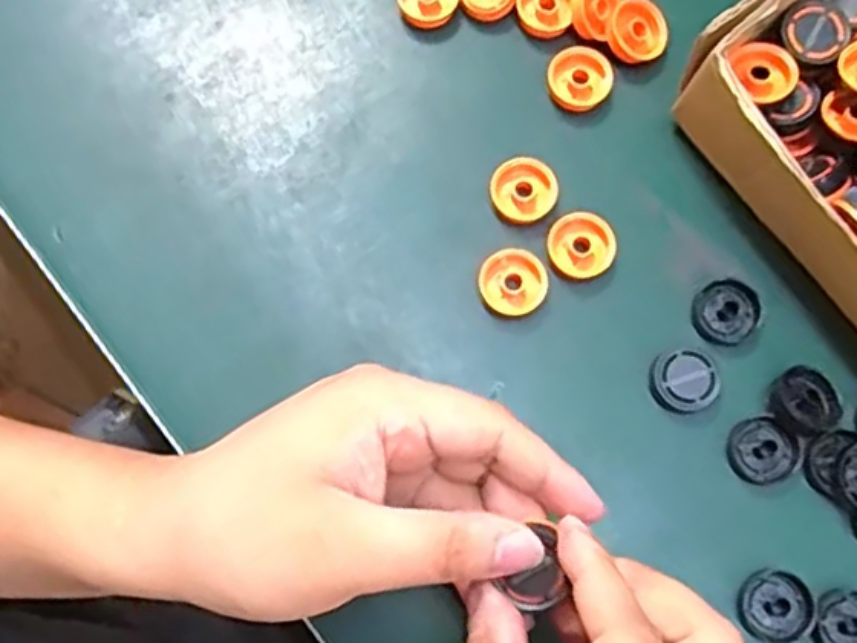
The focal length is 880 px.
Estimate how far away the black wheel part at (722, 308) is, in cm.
33.8
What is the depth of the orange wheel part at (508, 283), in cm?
34.2
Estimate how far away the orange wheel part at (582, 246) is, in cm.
34.6
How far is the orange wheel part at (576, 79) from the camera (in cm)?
36.3
